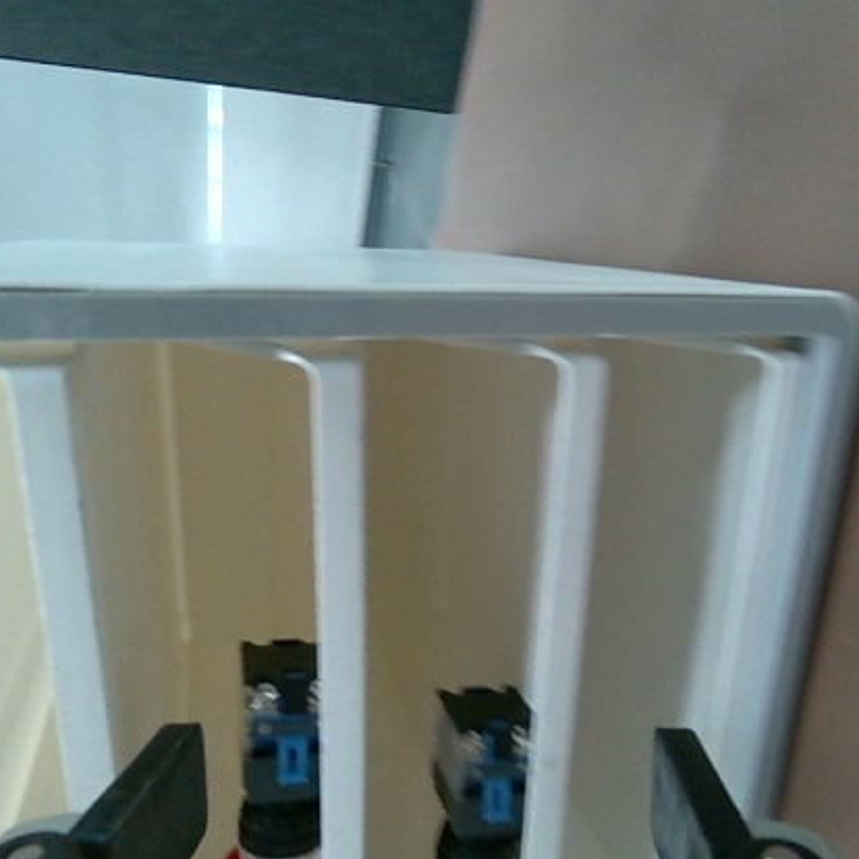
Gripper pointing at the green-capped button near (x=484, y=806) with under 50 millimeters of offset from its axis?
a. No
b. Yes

a

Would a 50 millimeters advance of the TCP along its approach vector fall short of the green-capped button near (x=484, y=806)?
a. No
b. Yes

b

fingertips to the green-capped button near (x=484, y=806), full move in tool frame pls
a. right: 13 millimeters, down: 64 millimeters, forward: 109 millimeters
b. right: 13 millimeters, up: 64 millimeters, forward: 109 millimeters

a

